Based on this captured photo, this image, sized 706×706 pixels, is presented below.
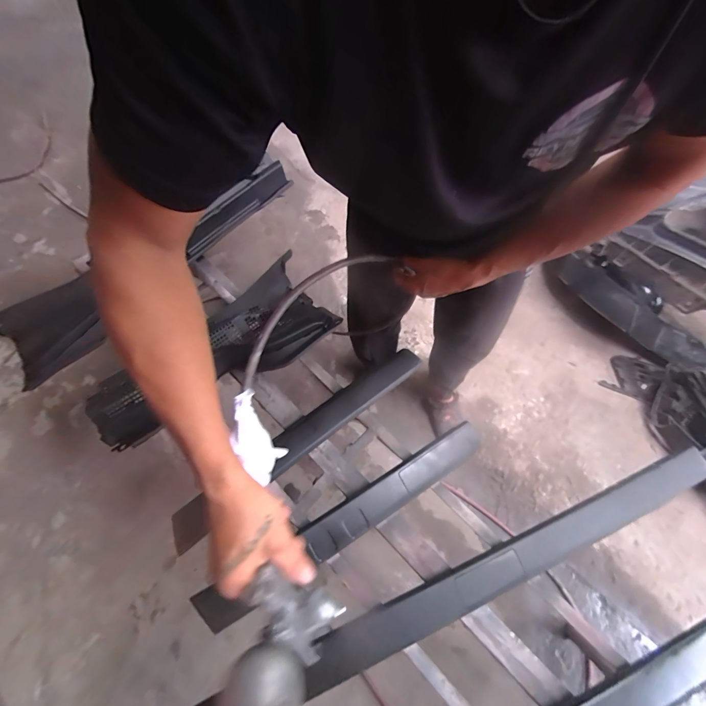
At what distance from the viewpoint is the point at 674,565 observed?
1035mm

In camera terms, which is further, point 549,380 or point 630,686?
point 549,380

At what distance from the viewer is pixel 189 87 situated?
189 millimetres

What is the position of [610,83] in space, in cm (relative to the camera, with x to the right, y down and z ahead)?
(15.8, -16.6, 20.4)

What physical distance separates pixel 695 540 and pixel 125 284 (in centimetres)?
164.4

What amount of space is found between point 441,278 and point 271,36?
40.3 centimetres

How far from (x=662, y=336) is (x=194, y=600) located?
167.1 centimetres

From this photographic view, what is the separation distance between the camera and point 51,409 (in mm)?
1134

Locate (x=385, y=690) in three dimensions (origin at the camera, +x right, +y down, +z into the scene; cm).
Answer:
(9.2, 94.7, 92.8)

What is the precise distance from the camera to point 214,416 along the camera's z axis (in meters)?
0.316

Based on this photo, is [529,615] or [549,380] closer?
[529,615]

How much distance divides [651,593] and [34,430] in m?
2.012

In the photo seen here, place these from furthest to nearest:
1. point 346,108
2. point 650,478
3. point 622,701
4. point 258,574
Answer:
point 650,478, point 622,701, point 258,574, point 346,108

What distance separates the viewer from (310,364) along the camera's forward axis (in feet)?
2.562

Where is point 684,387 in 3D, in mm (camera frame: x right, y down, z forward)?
(1148, 121, 1146)

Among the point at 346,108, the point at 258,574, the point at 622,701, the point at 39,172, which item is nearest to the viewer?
the point at 346,108

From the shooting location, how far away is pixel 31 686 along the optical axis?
86.3cm

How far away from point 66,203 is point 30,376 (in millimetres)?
1228

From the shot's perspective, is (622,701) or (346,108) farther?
(622,701)

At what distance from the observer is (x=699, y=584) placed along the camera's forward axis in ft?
3.304

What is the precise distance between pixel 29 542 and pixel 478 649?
4.477 feet

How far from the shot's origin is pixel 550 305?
4.412ft

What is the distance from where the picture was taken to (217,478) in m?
0.306
